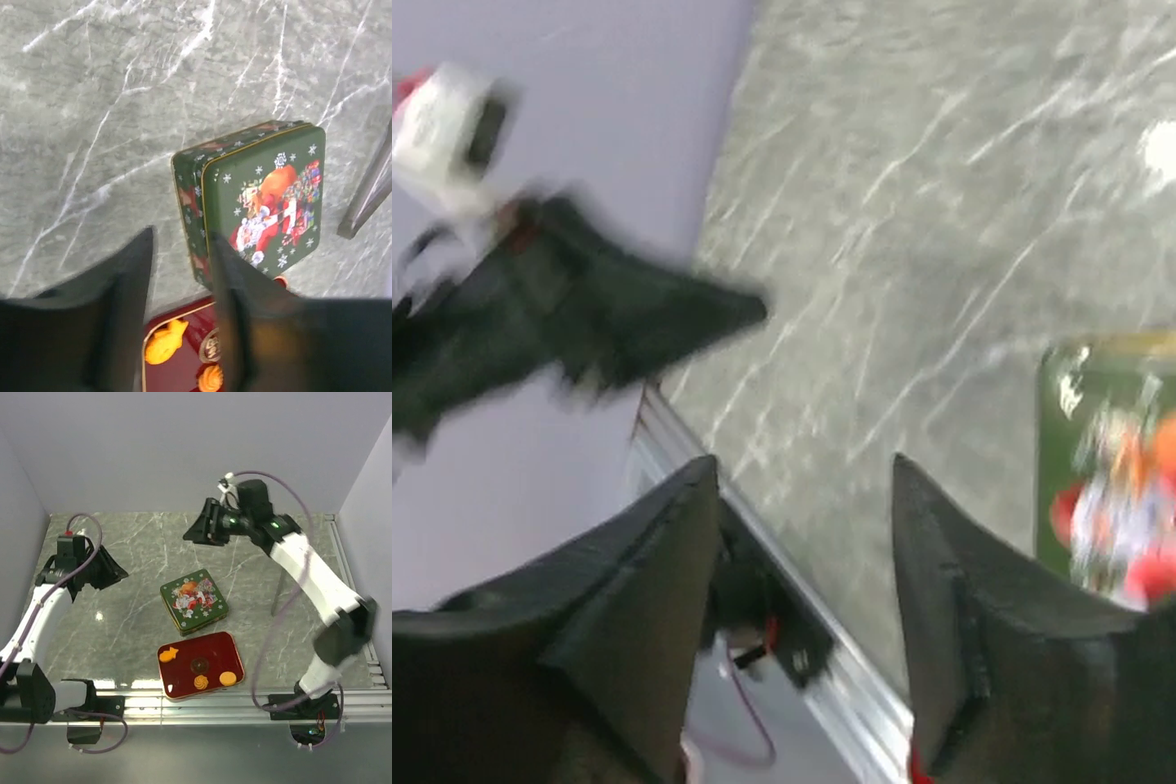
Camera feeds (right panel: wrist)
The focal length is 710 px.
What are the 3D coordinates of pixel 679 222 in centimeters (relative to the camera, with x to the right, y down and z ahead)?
(-10.9, -17.7, 74.1)

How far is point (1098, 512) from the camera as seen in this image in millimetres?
328

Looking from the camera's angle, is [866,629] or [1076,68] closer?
[1076,68]

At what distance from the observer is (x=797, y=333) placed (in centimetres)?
61.5

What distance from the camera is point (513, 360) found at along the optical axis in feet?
1.089

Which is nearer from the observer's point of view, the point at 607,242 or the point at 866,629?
the point at 607,242

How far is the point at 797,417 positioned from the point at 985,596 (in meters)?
0.544

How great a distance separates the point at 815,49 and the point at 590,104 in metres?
0.209

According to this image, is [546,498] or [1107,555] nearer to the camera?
[1107,555]

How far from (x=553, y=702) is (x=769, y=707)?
0.662 m

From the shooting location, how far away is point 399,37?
542 millimetres

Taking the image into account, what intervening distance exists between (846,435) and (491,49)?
424 mm

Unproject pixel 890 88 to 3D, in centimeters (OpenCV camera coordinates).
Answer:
(7.9, -22.5, 51.4)

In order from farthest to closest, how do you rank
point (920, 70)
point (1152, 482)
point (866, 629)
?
1. point (866, 629)
2. point (920, 70)
3. point (1152, 482)

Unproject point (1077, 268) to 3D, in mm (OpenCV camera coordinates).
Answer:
(172, -72, 399)

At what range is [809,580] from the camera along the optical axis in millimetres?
615

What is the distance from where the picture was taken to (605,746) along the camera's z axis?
0.267 feet

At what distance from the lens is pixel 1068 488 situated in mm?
339

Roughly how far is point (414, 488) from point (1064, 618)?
0.810 metres

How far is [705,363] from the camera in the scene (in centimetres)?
74.1

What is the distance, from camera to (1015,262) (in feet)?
1.424

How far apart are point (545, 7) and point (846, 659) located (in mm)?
589

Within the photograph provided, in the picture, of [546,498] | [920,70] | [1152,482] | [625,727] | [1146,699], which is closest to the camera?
[1146,699]
